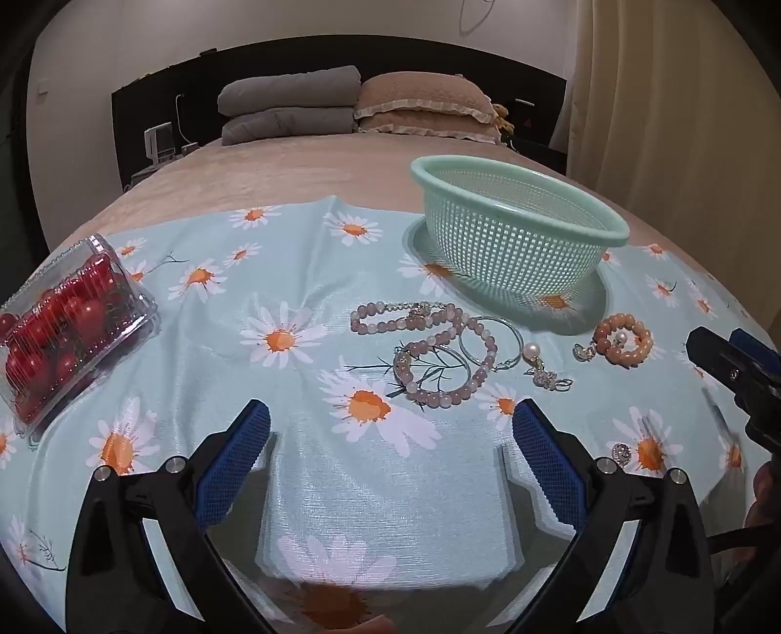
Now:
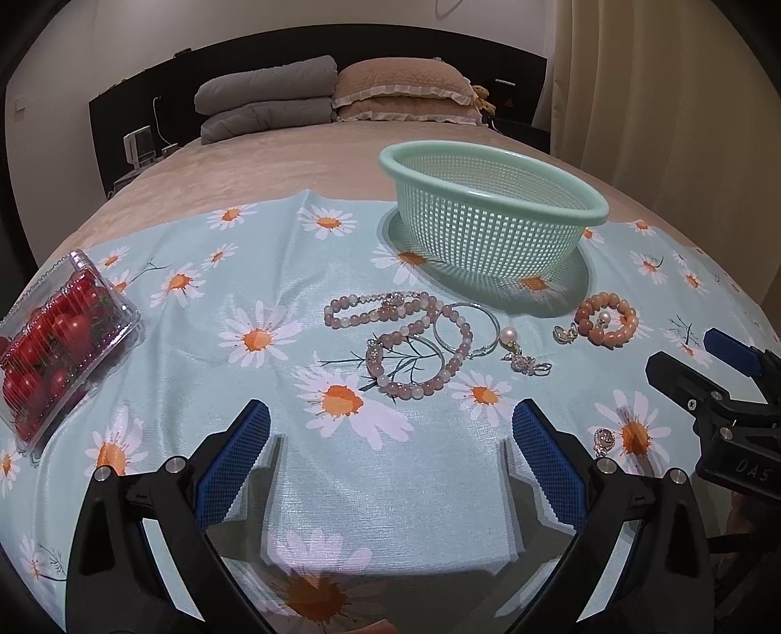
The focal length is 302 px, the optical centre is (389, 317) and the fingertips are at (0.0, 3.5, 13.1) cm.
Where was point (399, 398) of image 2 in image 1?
[427, 406]
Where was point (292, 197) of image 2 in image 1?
[317, 202]
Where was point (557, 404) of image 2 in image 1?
[577, 419]
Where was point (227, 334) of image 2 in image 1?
[249, 332]
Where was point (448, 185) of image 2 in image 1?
[478, 198]
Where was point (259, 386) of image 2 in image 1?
[282, 387]
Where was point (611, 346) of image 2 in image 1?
[627, 366]
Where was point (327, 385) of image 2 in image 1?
[353, 390]
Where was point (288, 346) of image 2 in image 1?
[313, 349]
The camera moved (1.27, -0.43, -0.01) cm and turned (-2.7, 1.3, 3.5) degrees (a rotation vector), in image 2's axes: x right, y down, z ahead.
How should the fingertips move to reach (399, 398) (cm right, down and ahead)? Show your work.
Same point in image 1: (427, 406)
Lens distortion: small
Corrected for the turn = (427, 406) rotated by (2.7, -1.3, -3.5) degrees = (424, 388)
Disparity in x = 424 − 399 = 25 px
Pixels from centre = 424 − 389 = 35 px
Depth = (focal length × move right − pixels from centre × move ahead) ÷ disparity = (302 × 1.27 − 35 × (-0.01)) ÷ 25 = (383.54 − (-0.35)) ÷ 25 = 383.89 ÷ 25 = 15.4 cm
Right of the camera = (x − centre x) × depth ÷ focal length = (399 − 389) × 15.4 ÷ 302 = 0.5 cm
Down from the camera = (y − centre y) × depth ÷ focal length = (398 − 317) × 15.4 ÷ 302 = 4.1 cm
From the fingertips = (right, down, depth) − fingertips = (0.5, 4.1, 15.4) − (0.0, 3.5, 13.1) = (0.5, 0.6, 2.3) cm
Between the fingers? no
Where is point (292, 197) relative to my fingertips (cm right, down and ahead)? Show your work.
Same point in image 1: (317, 202)
Lens distortion: small
Corrected for the turn = (317, 202) rotated by (2.7, -1.3, -3.5) degrees = (301, 190)
Disparity in x = 301 − 292 = 9 px, too small to triangulate
Estimated depth ≈ 30.7 cm
Right of the camera ≈ -10.9 cm
Down from the camera ≈ -13.5 cm
From the fingertips = (right, down, depth) − fingertips = (-10.9, -13.5, 30.7) − (0.0, 3.5, 13.1) = (-10.9, -17.0, 17.6) cm
Between the fingers? no
